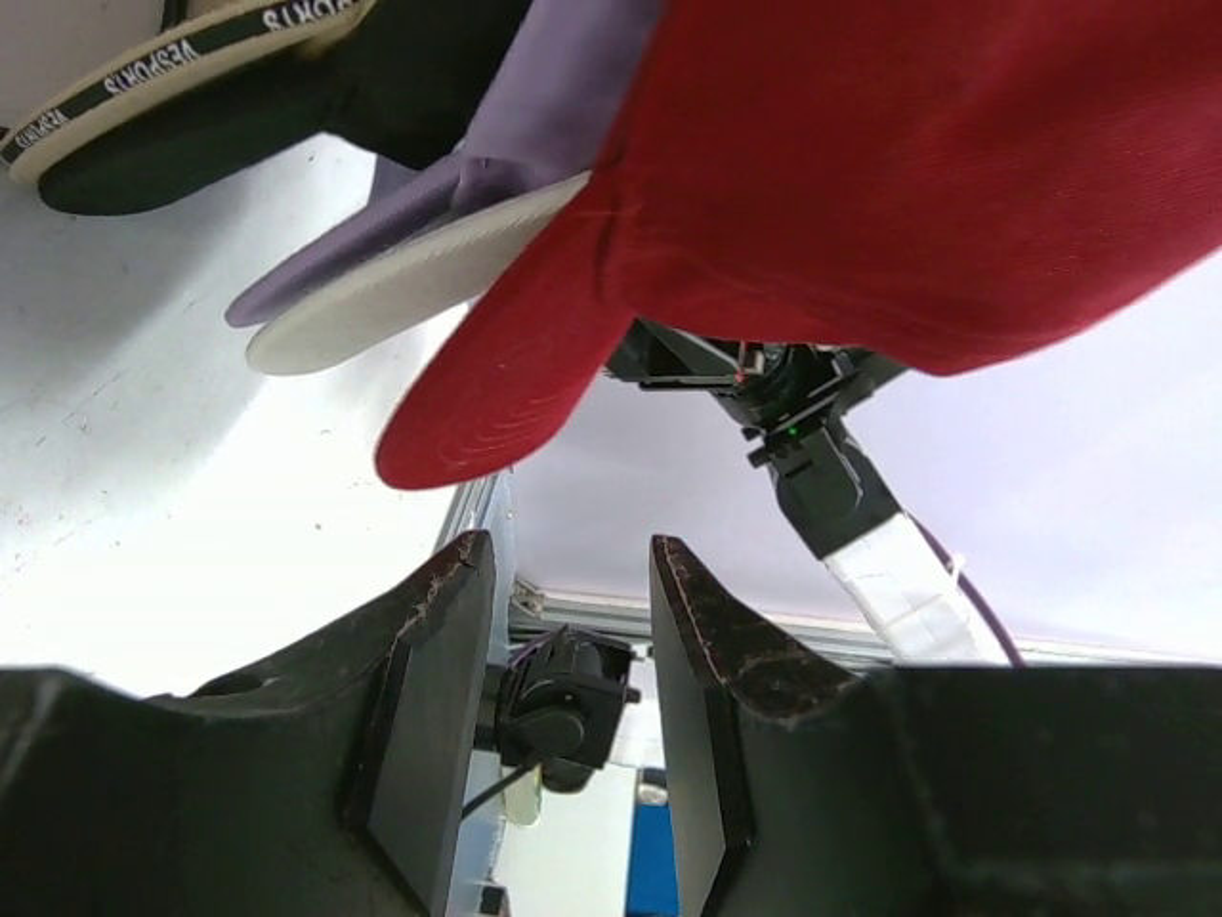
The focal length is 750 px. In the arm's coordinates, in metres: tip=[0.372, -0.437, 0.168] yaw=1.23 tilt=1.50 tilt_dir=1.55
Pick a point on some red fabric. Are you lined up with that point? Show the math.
Red fabric: at (940, 186)
Spot straight below the gripper: left of the image
Offset right in the image: about -0.008 m (as if seen from straight overhead; perspective puts the point's pixel right of the landing spot)
Offset up in the image: about 0.073 m
Image right, in the arm's axes = (cos(yaw), sin(yaw)) = (cos(1.23), sin(1.23)) = (0.334, 0.942)
Image up, in the arm's axes = (-sin(yaw), cos(yaw)) = (-0.942, 0.334)
Move = offset right * image right + offset up * image up = -0.008 * (0.334, 0.942) + 0.073 * (-0.942, 0.334) = (-0.071, 0.017) m
Goal = tip + move = (0.372, -0.437) + (-0.071, 0.017) = (0.301, -0.420) m
Distance to move = sqrt((-0.071)^2 + 0.017^2) = 0.073 m
Lined up (within 0.02 m)? 0.073 >= 0.02, so no
